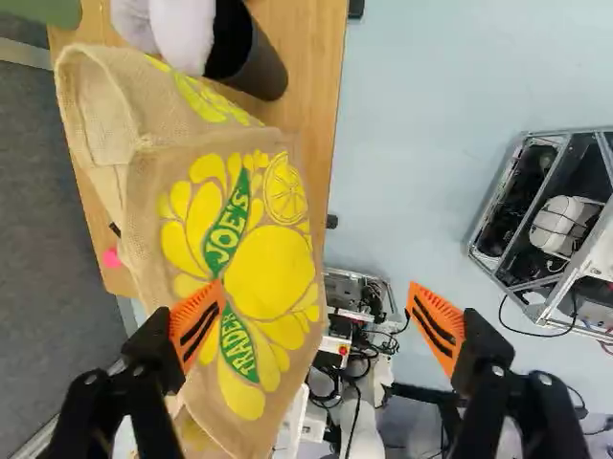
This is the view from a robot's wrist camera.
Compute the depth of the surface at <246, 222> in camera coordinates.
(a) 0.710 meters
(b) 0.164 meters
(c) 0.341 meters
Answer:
c
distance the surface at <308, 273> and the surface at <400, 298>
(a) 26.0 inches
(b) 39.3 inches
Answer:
b
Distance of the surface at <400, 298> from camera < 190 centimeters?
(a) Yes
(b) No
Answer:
a
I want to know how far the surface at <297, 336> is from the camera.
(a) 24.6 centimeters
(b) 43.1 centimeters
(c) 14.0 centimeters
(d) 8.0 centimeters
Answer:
b
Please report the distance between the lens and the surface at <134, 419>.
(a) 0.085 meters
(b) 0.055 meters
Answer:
a
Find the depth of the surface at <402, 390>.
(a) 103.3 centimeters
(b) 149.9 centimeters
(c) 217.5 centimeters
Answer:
b
